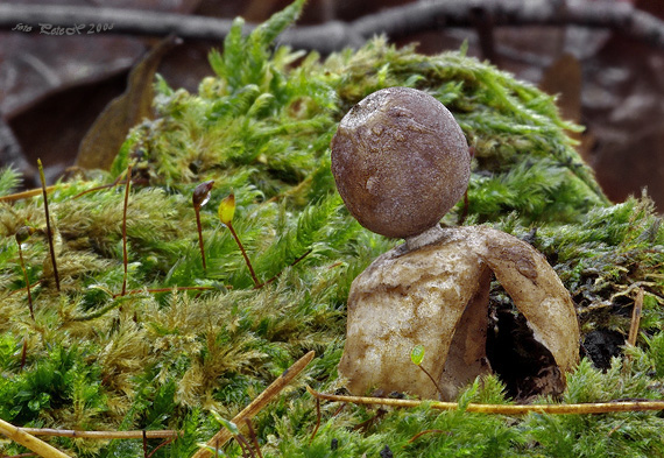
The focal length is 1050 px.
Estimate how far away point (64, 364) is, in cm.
12.9
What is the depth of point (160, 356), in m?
0.133
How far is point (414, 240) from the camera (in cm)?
13.2
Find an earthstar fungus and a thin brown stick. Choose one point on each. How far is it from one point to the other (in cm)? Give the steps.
Earthstar fungus: at (432, 260), depth ≈ 12.6 cm
Thin brown stick: at (104, 434), depth ≈ 12.1 cm
Gap in the image plane ≈ 4.3 cm
Depth gap = 12.6 - 12.1 = 0.5 cm
Straight-line distance = sqrt(gap in the image plane^2 + depth gap^2) = sqrt(4.3^2 + 0.5^2) = 4.3 cm
